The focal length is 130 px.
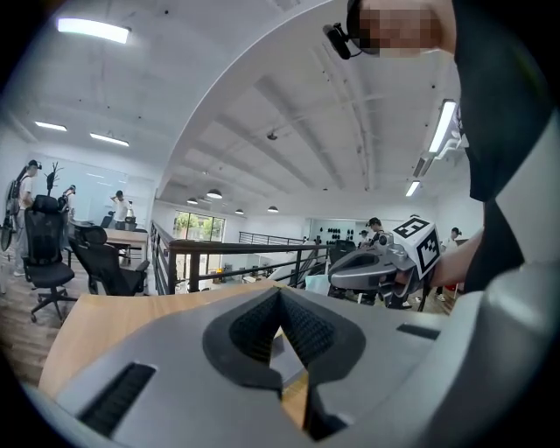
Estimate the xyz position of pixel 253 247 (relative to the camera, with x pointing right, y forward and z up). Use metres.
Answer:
(-0.237, 1.140, -0.203)

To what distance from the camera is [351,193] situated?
5704 mm

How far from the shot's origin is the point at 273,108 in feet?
7.860

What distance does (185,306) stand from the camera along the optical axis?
0.477 m

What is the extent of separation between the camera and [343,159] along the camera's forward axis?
3870 mm

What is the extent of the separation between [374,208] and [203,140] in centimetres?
710.2

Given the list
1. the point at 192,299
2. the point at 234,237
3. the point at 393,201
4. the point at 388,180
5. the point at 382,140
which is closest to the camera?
the point at 192,299

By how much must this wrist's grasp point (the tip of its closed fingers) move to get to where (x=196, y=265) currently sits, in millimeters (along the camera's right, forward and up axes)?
(-571, 672, -226)

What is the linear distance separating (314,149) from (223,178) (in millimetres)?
4215

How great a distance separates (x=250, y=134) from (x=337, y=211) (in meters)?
4.795

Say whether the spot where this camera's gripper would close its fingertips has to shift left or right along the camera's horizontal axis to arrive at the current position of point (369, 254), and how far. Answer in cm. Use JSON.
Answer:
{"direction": "right", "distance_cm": 15.2}

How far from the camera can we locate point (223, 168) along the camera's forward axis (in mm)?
5067

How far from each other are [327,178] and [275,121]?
3526 millimetres

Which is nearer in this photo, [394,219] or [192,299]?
[192,299]

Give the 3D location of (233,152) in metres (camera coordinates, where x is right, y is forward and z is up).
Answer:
(-1.642, 4.149, 2.501)

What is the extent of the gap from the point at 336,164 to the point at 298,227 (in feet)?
10.866

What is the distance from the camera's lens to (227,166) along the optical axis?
4.931 m

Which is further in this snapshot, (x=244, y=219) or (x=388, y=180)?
(x=244, y=219)

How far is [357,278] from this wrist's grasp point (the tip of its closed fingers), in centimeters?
12.2

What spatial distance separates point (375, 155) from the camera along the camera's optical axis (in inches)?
120.70

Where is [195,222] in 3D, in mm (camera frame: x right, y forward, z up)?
(-4483, 6313, 78)

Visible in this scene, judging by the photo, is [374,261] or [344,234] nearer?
[374,261]

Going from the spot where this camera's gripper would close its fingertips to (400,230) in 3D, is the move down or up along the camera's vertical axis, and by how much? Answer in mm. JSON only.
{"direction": "up", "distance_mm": 42}

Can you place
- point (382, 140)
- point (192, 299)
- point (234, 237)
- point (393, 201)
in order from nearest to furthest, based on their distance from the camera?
1. point (192, 299)
2. point (382, 140)
3. point (393, 201)
4. point (234, 237)

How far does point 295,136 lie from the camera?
10.675 feet

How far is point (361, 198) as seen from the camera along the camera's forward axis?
5444mm

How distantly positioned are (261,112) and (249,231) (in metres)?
5.758
